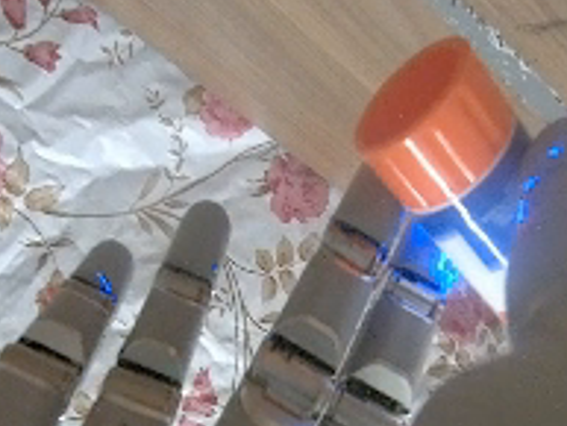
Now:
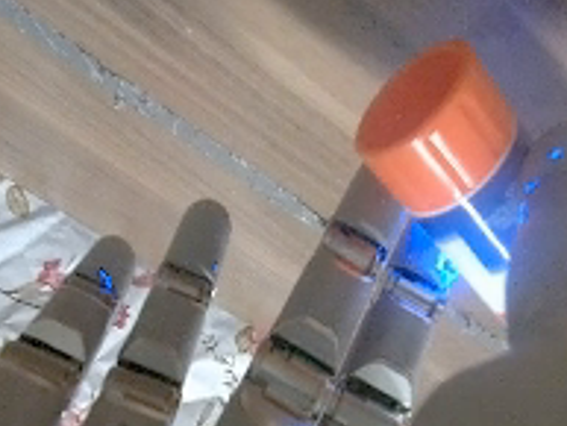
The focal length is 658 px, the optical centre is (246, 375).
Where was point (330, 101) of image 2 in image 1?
out of view
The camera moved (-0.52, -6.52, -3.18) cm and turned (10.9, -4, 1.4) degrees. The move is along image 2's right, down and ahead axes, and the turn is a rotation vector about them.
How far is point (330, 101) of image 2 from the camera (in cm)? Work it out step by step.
In image 1: out of view, so can't triangulate
Estimated depth ≈ 19.8 cm
